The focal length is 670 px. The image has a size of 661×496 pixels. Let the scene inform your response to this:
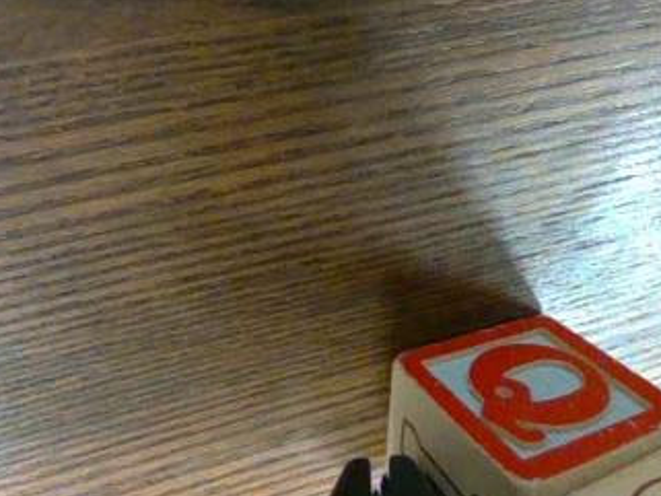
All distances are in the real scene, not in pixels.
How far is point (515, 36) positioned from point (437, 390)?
49 millimetres

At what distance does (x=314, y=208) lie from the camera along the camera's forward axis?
9.0 centimetres

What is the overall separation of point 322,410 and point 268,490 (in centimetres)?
1.7

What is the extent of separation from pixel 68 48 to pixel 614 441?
0.078 m

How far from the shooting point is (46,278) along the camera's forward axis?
0.282 feet

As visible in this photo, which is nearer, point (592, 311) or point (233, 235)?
point (233, 235)

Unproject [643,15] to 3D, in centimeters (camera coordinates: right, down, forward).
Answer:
(4.4, -3.3, 9.1)

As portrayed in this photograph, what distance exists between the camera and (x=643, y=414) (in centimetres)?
8.3

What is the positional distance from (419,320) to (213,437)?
35 millimetres

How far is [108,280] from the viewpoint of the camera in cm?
8.8

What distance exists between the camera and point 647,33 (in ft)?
0.302

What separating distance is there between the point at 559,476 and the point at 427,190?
0.041 metres

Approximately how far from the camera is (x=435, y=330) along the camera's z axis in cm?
10.3

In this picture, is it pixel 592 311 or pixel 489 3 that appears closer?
pixel 489 3

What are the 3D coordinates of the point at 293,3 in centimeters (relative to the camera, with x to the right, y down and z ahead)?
(-0.4, -2.9, 8.0)

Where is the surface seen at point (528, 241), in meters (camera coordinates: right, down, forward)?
(0.031, -0.001, 0.101)

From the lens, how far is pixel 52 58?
7.6cm

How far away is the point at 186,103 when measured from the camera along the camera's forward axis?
3.21 inches

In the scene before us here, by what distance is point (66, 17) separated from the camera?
7.5cm

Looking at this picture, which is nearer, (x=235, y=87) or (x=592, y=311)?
(x=235, y=87)
